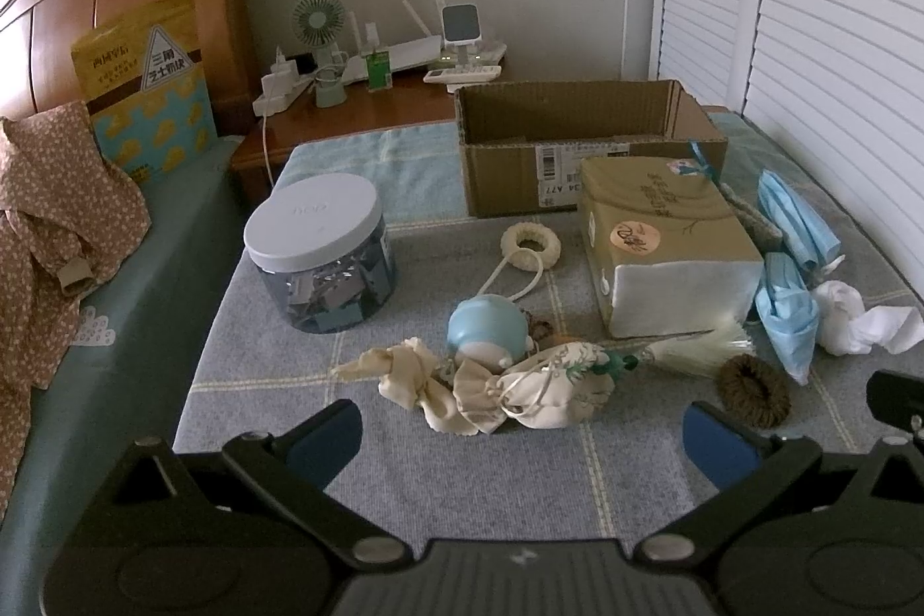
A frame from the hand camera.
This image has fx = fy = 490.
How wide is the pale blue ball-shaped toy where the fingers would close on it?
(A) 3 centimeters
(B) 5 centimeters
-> (B) 5 centimeters
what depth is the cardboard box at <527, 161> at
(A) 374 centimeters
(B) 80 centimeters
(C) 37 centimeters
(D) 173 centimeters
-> (C) 37 centimeters
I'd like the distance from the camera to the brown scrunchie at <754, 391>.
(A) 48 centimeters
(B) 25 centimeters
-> (B) 25 centimeters
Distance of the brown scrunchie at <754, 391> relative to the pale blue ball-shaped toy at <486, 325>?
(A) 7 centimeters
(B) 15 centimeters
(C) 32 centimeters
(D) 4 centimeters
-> (B) 15 centimeters
